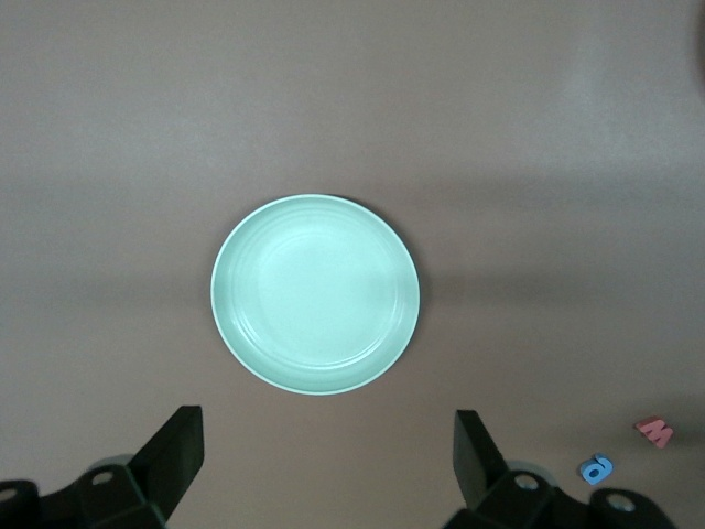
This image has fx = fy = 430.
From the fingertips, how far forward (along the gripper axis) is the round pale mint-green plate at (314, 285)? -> Roughly 26.3 cm ahead of the tips.
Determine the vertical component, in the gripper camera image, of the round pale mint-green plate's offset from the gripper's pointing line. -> Roughly 2.3 cm up.
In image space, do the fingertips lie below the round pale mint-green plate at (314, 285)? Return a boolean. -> True.
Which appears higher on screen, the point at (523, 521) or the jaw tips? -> In the camera image, the jaw tips appear higher than the point at (523, 521).
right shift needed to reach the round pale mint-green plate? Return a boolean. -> False
